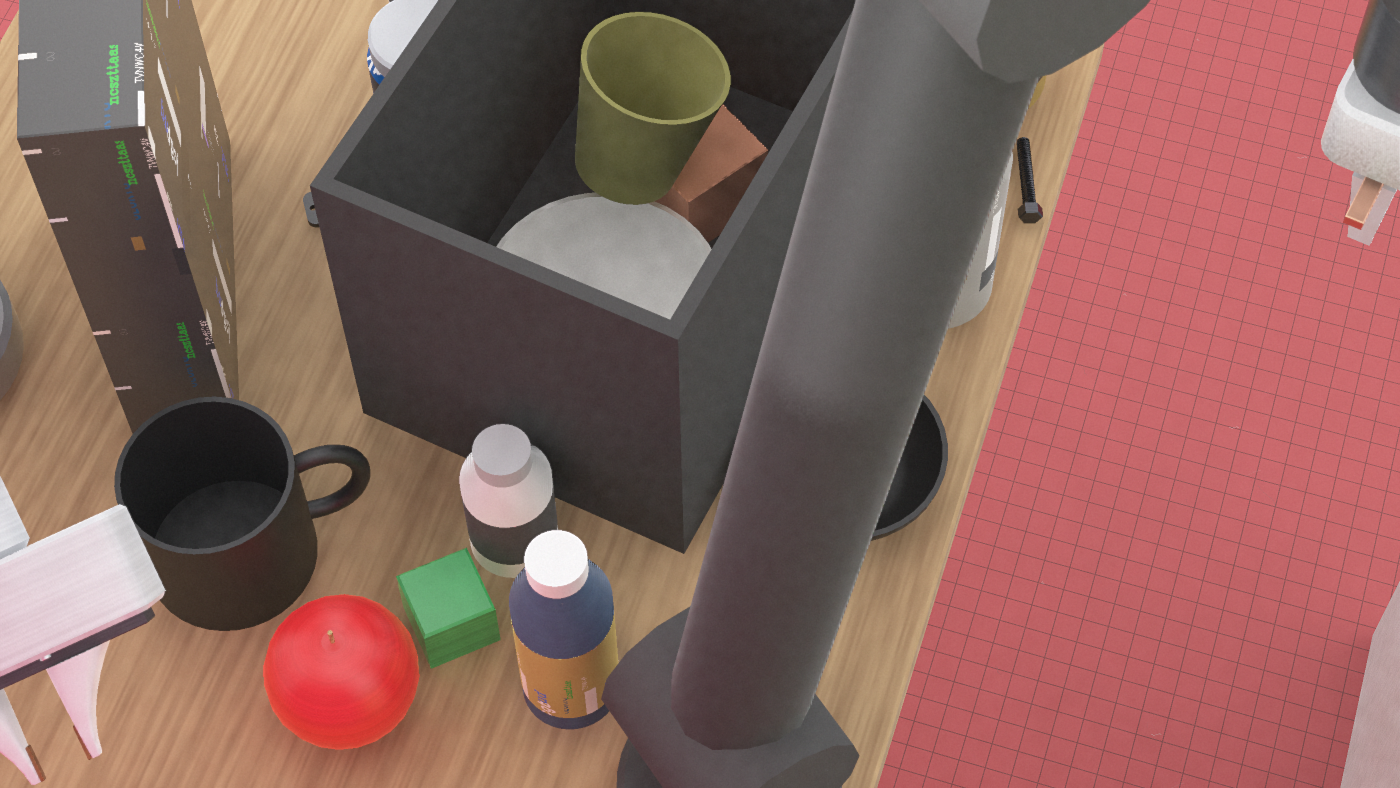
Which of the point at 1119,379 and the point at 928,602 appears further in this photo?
the point at 1119,379

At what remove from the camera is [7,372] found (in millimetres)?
1459

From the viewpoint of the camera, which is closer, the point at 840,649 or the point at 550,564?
the point at 550,564

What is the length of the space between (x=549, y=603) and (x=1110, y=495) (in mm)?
1031

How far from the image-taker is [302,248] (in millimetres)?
1519

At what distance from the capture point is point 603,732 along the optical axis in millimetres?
1363

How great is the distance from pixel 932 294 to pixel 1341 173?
4.989ft

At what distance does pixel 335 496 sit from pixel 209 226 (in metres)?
0.16

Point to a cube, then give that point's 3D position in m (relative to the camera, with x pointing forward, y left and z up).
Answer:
(448, 608), at (1.356, 0.130, -0.111)

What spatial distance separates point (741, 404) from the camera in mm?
1402

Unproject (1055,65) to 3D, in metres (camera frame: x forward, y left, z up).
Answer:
(0.833, -0.113, 0.104)

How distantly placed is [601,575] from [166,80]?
32.9 cm

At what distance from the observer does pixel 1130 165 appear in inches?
93.55

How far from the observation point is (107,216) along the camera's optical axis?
127.5 cm

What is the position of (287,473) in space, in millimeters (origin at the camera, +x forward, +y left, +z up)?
(1397, 220, -42)

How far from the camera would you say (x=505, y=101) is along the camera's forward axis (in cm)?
145.3

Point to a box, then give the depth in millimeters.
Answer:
(135, 189), 1259 millimeters

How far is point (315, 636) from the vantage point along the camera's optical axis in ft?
4.31
